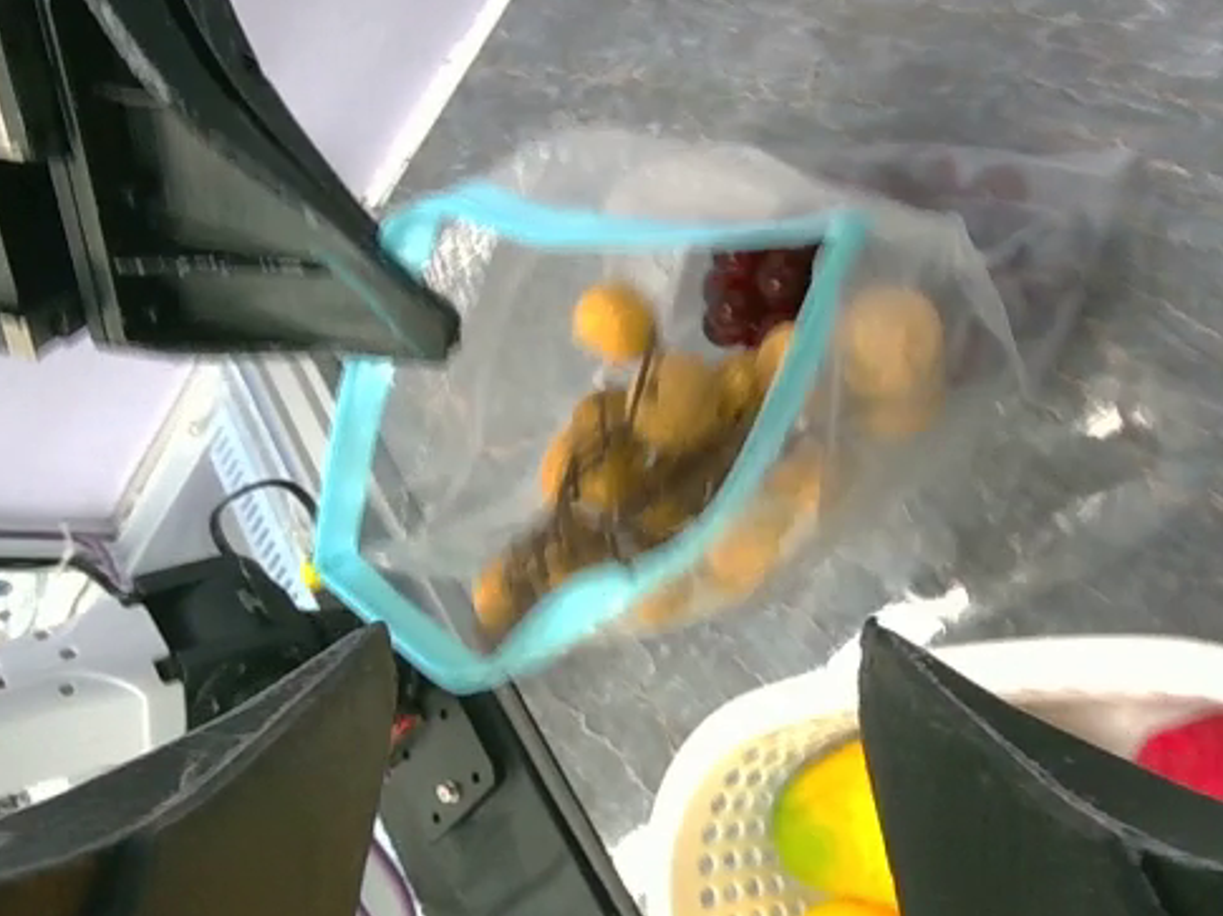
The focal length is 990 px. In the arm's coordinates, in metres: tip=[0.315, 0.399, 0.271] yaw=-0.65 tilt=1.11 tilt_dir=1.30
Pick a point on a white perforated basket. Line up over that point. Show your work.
White perforated basket: at (719, 897)
Going straight down, the gripper lands at: (1060, 636)
Gap right in the picture ~ -0.108 m
Gap up in the picture ~ -0.094 m
Picture right, in the arm's axes = (cos(yaw), sin(yaw)) = (cos(-0.65), sin(-0.65)) = (0.796, -0.605)
Picture up, in the arm's axes = (-sin(yaw), cos(yaw)) = (0.605, 0.796)
Move = gap right * picture right + gap up * picture up = -0.108 * (0.796, -0.605) + (-0.094) * (0.605, 0.796) = (-0.143, -0.009) m
New position = tip + move = (0.315, 0.399) + (-0.143, -0.009) = (0.172, 0.390) m
Length of the move = sqrt((-0.143)**2 + (-0.009)**2) = 0.143 m
Lined up already (within 0.02 m)? 0.143 >= 0.02, so no
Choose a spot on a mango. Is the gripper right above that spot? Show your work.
Mango: at (825, 816)
Going straight down, the gripper lands at: (1060, 636)
Gap right in the picture ~ -0.067 m
Gap up in the picture ~ -0.061 m
Picture right, in the arm's axes = (cos(yaw), sin(yaw)) = (cos(-0.65), sin(-0.65)) = (0.796, -0.605)
Picture up, in the arm's axes = (-sin(yaw), cos(yaw)) = (0.605, 0.796)
Move = gap right * picture right + gap up * picture up = -0.067 * (0.796, -0.605) + (-0.061) * (0.605, 0.796) = (-0.090, -0.008) m
New position = tip + move = (0.315, 0.399) + (-0.090, -0.008) = (0.225, 0.391) m
Length of the move = sqrt((-0.090)**2 + (-0.008)**2) = 0.090 m
Lined up (within 0.02 m)? 0.090 >= 0.02, so no
